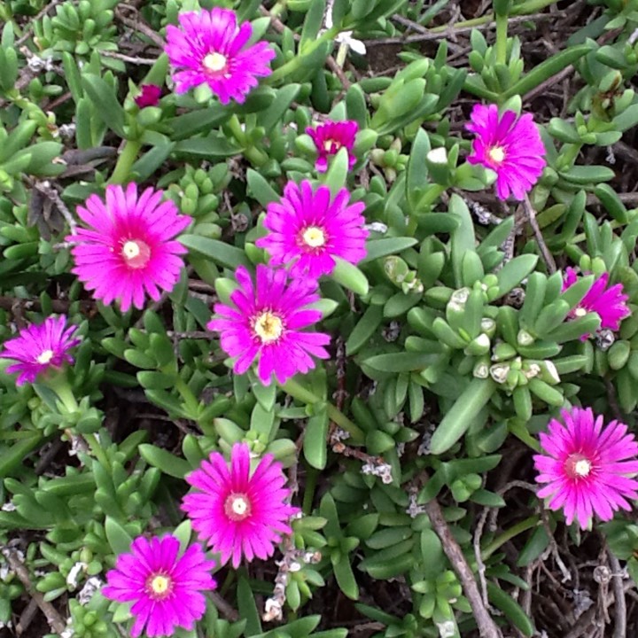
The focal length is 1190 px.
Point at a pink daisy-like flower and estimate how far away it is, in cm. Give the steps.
Location: (128, 245)
Edges: (111, 302), (146, 189)
Span in the image = √((146 − 111)² + (302 − 189)²) = 118 px
Actual span ≈ 4.3 cm
Depth = focal length × actual span ÷ span in the image = 1190 × 4.3 ÷ 118 = 43.4 cm
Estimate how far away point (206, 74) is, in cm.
44.2
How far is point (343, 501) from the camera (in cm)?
49.7
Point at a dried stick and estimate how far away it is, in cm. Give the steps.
Location: (539, 235)
Edges: (525, 193), (553, 273)
Span in the image = √((553 − 525)² + (273 − 193)²) = 85 px
Actual span ≈ 3.5 cm
Depth = focal length × actual span ÷ span in the image = 1190 × 3.5 ÷ 85 = 49.0 cm
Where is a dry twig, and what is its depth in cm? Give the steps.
Location: (462, 571)
Edges: (431, 501), (493, 637)
Span in the image = √((493 − 431)² + (637 − 501)²) = 149 px
Actual span ≈ 6.0 cm
Depth = focal length × actual span ÷ span in the image = 1190 × 6.0 ÷ 149 = 47.9 cm
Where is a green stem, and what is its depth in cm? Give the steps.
Location: (330, 408)
Edges: (285, 382), (364, 438)
Span in the image = √((364 − 285)² + (438 − 382)²) = 97 px
Actual span ≈ 3.9 cm
Depth = focal length × actual span ÷ span in the image = 1190 × 3.9 ÷ 97 = 47.8 cm
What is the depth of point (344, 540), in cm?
48.5
